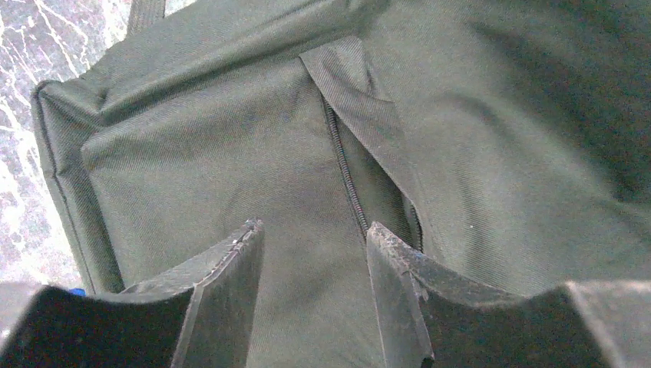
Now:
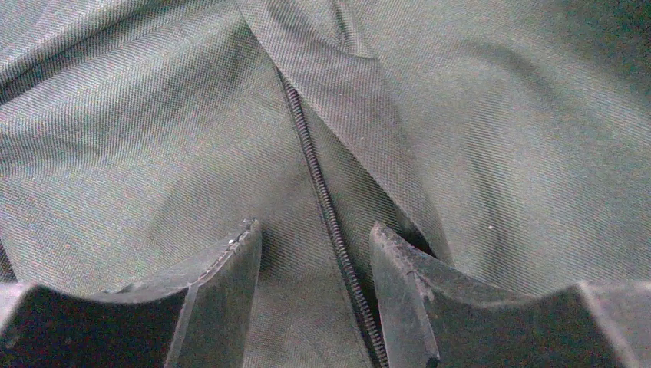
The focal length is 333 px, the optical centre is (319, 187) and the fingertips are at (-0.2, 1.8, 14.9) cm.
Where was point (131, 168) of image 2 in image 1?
[208, 172]
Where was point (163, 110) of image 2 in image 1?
[239, 129]
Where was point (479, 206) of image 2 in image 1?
[462, 211]
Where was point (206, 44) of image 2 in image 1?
[279, 85]
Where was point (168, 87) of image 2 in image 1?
[247, 113]
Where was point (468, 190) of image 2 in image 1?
[454, 200]
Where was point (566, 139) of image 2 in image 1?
[519, 167]
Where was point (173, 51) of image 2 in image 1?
[256, 89]
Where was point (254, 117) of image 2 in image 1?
[304, 139]
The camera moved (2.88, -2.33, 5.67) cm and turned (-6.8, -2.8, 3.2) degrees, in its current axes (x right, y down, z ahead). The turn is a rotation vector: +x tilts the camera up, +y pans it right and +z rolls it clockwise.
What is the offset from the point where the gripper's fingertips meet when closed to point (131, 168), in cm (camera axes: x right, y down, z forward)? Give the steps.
Same point in image 1: (208, 172)
Lens distortion: small
Without the rotation = (208, 172) rotated by (6.8, 2.8, -3.2) degrees = (223, 138)
Shift in x = 223 − 131 = 92 px
Pixels from centre = 223 − 319 = -96 px
Depth = (focal length × move right − pixels from centre × move ahead) ÷ shift = (333 × 2.88 − (-96) × 5.67) ÷ 92 = (959.04 − (-544.32)) ÷ 92 = 1503.36 ÷ 92 = 16.3 cm
Right of the camera = (x − centre x) × depth ÷ focal length = (131 − 319) × 16.3 ÷ 333 = -9.2 cm
Down from the camera = (y − centre y) × depth ÷ focal length = (168 − 187) × 16.3 ÷ 333 = -0.9 cm
Offset = (right, down, depth) − fingertips = (-9.2, -0.9, 16.3) − (-0.2, 1.8, 14.9) = (-9.0, -2.7, 1.4) cm
If I closed now, would that point be between the fingertips? no
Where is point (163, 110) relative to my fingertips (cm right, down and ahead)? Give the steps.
Same point in image 1: (239, 129)
Lens distortion: small
Without the rotation = (239, 129) rotated by (6.8, 2.8, -3.2) degrees = (250, 92)
Shift in x = 250 − 163 = 87 px
Pixels from centre = 250 − 319 = -69 px
Depth = (focal length × move right − pixels from centre × move ahead) ÷ shift = (333 × 2.88 − (-69) × 5.67) ÷ 87 = (959.04 − (-391.23)) ÷ 87 = 1350.27 ÷ 87 = 15.5 cm
Right of the camera = (x − centre x) × depth ÷ focal length = (163 − 319) × 15.5 ÷ 333 = -7.3 cm
Down from the camera = (y − centre y) × depth ÷ focal length = (110 − 187) × 15.5 ÷ 333 = -3.6 cm
Offset = (right, down, depth) − fingertips = (-7.3, -3.6, 15.5) − (-0.2, 1.8, 14.9) = (-7.1, -5.4, 0.6) cm
If I closed now, would that point be between the fingertips? no
